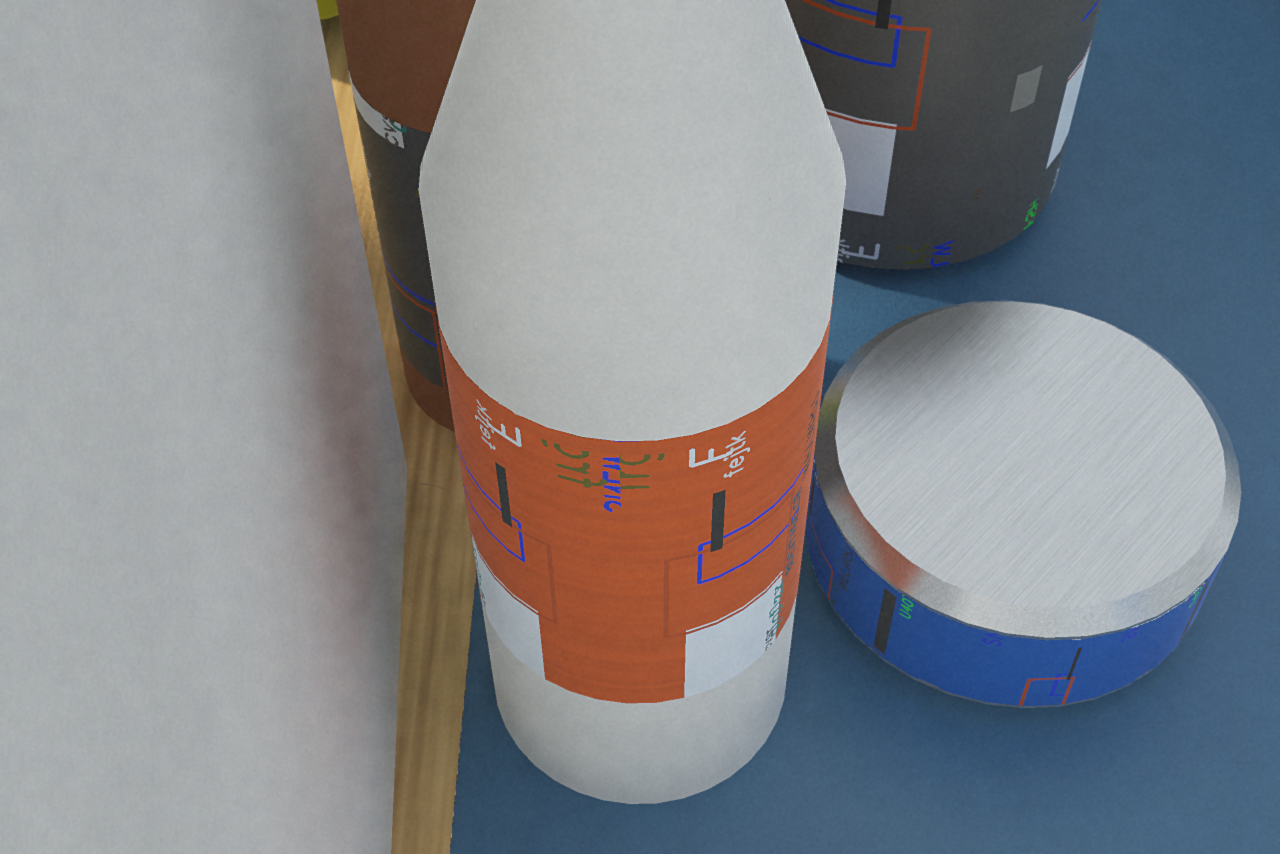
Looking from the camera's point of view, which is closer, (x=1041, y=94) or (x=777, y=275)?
(x=777, y=275)

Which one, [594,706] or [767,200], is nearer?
[767,200]

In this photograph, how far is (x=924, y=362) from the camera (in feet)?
1.146

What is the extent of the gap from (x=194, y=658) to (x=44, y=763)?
4.8 cm

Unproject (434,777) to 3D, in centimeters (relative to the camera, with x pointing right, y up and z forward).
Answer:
(-4.0, -6.9, 32.9)

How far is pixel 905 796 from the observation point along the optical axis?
12.87 inches

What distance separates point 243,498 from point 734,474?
0.077 m

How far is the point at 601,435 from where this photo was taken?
0.236m

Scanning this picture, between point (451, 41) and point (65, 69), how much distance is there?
160mm

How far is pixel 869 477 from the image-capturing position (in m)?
0.331

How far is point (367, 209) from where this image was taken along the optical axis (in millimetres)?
428

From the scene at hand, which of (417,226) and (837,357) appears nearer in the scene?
(417,226)

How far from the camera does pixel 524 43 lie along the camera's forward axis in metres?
0.202

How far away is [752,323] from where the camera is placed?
224 millimetres

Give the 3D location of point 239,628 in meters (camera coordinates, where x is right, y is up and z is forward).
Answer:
(-0.047, -0.024, 0.197)

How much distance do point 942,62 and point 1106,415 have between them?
0.270 ft

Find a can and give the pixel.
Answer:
[1018,502]

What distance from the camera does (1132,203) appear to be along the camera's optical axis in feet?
1.403
